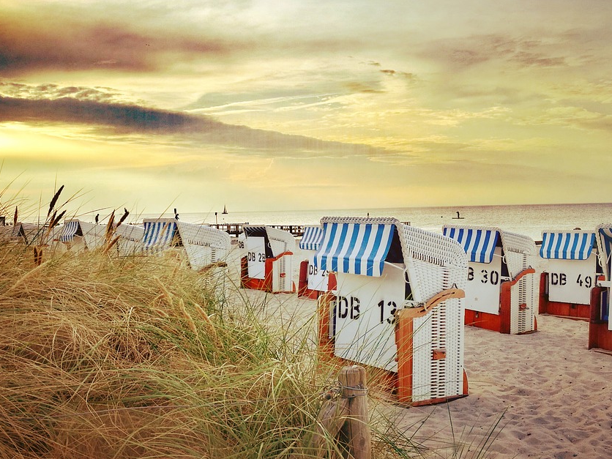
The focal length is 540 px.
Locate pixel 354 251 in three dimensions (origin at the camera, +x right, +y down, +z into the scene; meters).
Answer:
(0.50, 0.23, 5.58)

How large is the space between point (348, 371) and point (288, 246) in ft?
38.2

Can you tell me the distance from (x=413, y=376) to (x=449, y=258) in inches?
51.3

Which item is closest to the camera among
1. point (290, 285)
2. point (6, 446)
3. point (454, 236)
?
point (6, 446)

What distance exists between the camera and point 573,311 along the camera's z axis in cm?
1085

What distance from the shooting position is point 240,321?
3.54 metres

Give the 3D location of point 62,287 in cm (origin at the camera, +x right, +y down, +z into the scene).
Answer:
(-150, 36, 331)

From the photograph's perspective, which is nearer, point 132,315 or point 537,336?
point 132,315

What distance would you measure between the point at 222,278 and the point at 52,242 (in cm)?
154

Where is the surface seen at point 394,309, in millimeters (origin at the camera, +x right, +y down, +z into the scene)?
(892, 810, 5467)

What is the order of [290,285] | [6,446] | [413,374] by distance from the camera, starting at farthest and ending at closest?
[290,285] → [413,374] → [6,446]

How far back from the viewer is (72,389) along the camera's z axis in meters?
2.53

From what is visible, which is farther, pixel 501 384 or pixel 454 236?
pixel 454 236

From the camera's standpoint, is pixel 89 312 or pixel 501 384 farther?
pixel 501 384

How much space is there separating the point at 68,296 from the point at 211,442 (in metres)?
1.55

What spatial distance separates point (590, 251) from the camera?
32.5 feet

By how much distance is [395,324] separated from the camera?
5.13m

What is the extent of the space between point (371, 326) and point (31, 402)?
394cm

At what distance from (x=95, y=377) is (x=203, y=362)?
53cm

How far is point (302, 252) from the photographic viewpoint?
13.4 metres

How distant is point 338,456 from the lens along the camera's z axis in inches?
89.7

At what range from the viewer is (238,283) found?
434cm

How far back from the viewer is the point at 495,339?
8734mm
